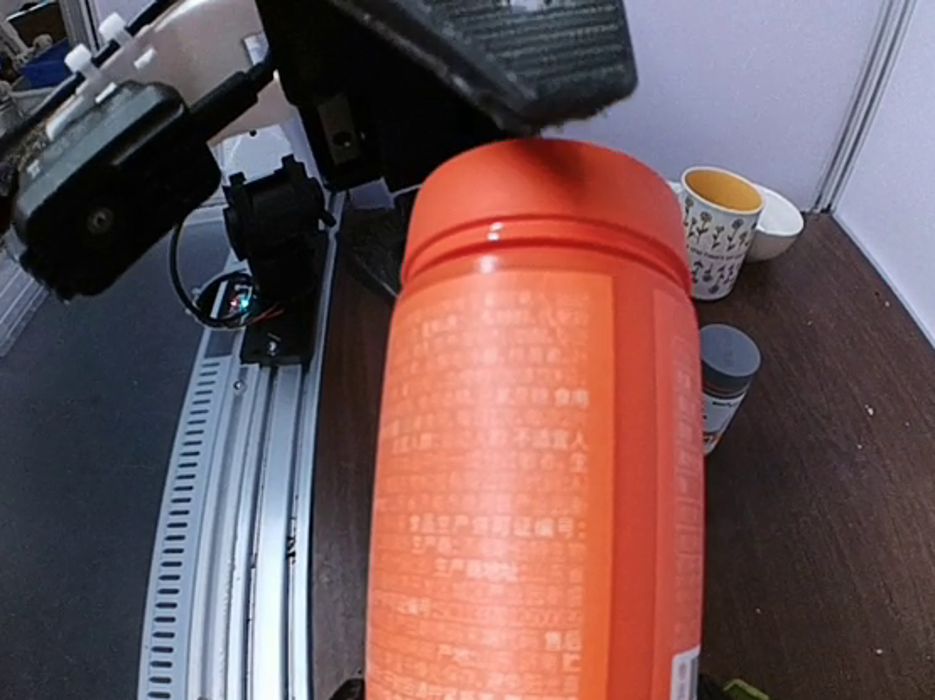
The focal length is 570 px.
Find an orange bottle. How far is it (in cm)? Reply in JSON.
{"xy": [537, 552], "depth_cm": 6.4}
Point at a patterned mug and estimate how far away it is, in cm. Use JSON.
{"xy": [736, 198], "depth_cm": 54.5}
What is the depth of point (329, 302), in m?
0.549
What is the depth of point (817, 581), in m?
0.392
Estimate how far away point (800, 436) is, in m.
0.482
